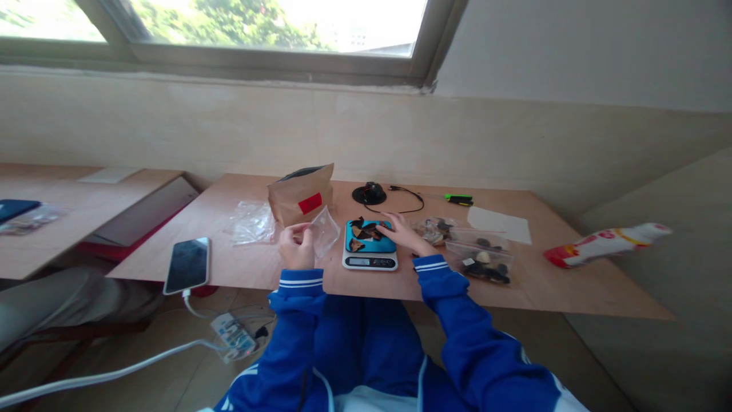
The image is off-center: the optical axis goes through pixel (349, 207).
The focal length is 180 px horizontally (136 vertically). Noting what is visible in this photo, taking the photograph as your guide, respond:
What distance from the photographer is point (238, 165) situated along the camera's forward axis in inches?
26.97

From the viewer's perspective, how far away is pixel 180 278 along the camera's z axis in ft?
1.294

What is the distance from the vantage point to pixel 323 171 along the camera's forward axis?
0.431m

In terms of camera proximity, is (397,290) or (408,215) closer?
(397,290)

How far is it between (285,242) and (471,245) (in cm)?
44.6

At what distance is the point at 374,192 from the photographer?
0.630 metres

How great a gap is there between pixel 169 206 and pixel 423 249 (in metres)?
0.940

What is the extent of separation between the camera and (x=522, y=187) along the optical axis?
0.692 metres

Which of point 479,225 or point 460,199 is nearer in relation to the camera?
point 479,225

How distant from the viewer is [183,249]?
0.453 m

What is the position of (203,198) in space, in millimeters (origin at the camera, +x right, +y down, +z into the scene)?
(-500, -42, 624)

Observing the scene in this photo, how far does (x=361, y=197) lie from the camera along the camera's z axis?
25.30 inches

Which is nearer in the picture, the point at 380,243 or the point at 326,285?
the point at 326,285

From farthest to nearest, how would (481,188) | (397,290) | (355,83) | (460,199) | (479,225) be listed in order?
(481,188) → (460,199) → (479,225) → (355,83) → (397,290)

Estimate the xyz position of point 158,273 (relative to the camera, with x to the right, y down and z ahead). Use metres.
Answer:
(-0.422, 0.196, 0.404)

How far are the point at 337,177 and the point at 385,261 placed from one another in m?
0.428

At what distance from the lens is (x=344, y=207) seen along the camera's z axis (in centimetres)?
61.2

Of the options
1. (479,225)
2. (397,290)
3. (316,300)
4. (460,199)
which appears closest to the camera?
(316,300)

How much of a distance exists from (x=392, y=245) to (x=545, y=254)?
41.6cm

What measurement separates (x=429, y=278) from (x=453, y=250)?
174 mm

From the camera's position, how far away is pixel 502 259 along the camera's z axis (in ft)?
1.424

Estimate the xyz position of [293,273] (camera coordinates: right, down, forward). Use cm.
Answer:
(-9.0, 14.3, 29.8)

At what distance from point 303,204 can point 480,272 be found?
47.0 centimetres
